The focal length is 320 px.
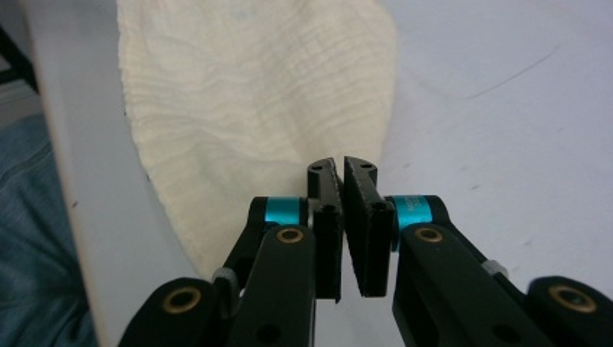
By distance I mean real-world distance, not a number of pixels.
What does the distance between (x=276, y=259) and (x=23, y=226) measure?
1.123ft

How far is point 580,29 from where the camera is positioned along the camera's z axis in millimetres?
284

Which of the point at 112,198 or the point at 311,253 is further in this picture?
the point at 112,198

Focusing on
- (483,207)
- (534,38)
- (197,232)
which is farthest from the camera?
(534,38)

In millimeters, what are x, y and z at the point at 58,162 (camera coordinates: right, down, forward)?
(-172, -7, 217)

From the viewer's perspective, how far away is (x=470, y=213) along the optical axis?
7.53 inches

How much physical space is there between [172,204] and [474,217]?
169 mm

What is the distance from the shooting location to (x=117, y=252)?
182 millimetres

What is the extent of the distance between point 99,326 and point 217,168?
0.349 ft

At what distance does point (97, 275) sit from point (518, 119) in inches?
11.62

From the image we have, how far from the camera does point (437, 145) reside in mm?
218

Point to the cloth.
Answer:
[252,109]

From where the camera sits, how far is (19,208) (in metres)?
0.293

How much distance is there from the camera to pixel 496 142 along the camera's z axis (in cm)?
21.9

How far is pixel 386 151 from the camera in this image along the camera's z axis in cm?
21.5

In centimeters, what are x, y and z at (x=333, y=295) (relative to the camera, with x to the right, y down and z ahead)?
(0.7, 3.2, 8.1)

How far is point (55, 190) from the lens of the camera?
0.307 metres

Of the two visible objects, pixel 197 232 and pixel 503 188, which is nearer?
pixel 197 232
